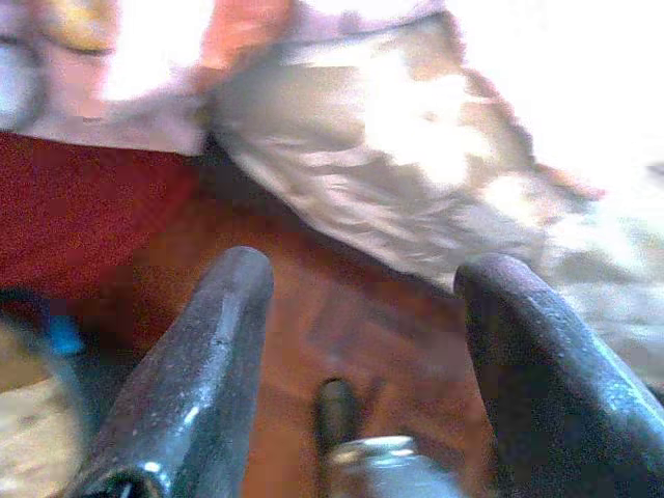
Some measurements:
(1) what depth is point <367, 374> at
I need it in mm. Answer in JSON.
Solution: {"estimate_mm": 671}
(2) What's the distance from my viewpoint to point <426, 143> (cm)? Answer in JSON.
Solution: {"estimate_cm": 31.5}
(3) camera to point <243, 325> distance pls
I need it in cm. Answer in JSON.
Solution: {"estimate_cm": 7.0}
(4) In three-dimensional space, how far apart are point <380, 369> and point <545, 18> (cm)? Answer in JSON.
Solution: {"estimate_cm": 53.2}
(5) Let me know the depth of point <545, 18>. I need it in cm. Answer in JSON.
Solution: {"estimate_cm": 27.7}
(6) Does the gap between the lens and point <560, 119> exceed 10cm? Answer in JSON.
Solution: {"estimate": true}
